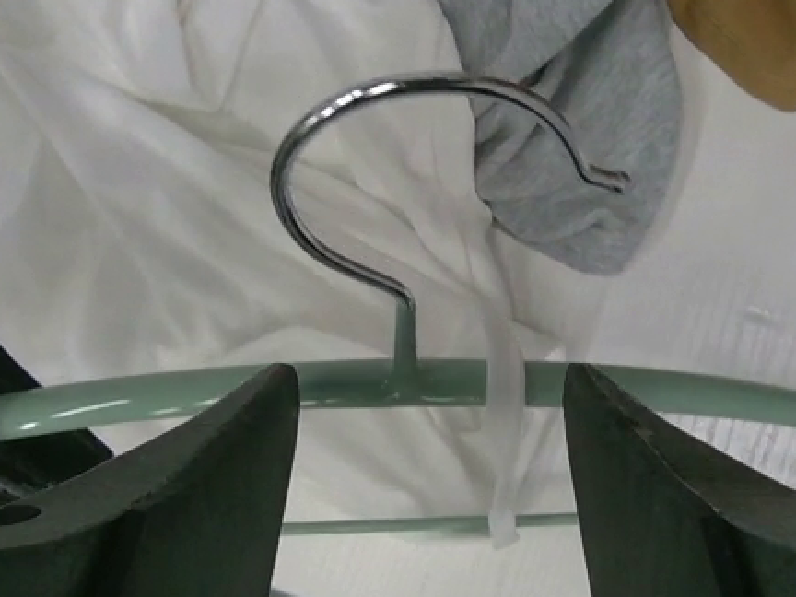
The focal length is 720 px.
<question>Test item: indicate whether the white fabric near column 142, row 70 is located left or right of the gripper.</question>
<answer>The white fabric near column 142, row 70? left.</answer>
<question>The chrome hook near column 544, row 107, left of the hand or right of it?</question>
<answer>From what I can see, right.</answer>
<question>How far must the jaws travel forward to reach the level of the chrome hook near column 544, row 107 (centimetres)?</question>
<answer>About 13.5 cm along the axis.</answer>
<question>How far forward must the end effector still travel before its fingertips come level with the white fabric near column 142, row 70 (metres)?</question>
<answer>Roughly 0.171 m ahead of the tips.</answer>
